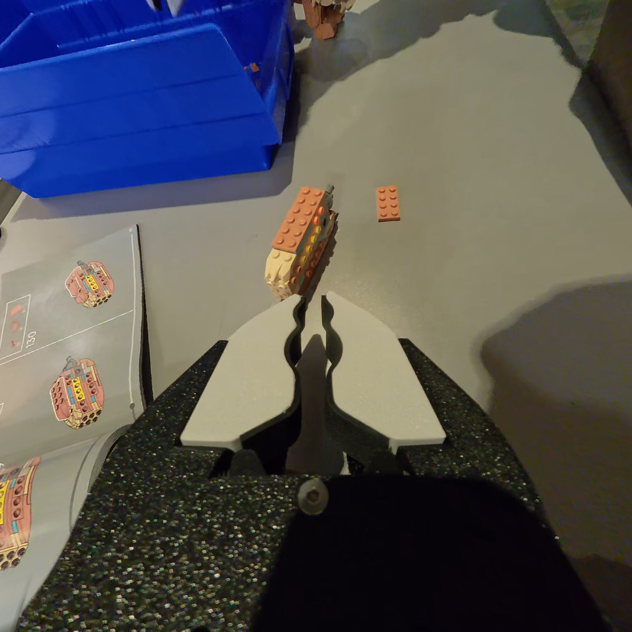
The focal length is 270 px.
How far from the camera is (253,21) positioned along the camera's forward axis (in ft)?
0.96

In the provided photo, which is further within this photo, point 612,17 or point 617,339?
point 612,17

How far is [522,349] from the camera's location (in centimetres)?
15.1

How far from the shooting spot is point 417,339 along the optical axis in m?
0.16

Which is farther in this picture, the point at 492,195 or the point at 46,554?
the point at 492,195

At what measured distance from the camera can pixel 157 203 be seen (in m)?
0.25

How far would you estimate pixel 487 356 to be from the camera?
15.2 centimetres

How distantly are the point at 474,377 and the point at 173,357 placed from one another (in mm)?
192

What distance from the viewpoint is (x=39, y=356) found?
19.9 cm

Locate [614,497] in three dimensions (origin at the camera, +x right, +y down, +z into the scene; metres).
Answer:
(0.135, 0.082, 0.120)

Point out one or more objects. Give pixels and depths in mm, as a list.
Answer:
- grey table [462, 143]: 221 mm
- loose orange plate [387, 203]: 205 mm
- instruction booklet [68, 342]: 200 mm
- blue bin [136, 113]: 205 mm
- half-built lego model [302, 241]: 159 mm

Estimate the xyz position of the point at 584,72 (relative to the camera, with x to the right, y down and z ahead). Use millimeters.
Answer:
(233, -210, 230)

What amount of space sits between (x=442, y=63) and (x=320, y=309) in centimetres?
29.2

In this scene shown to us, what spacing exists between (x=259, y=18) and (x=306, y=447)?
0.43 metres

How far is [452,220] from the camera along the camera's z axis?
0.632 feet

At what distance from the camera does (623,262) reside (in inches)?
6.33

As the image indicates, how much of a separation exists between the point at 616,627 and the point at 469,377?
104mm

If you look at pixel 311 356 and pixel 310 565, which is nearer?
pixel 310 565
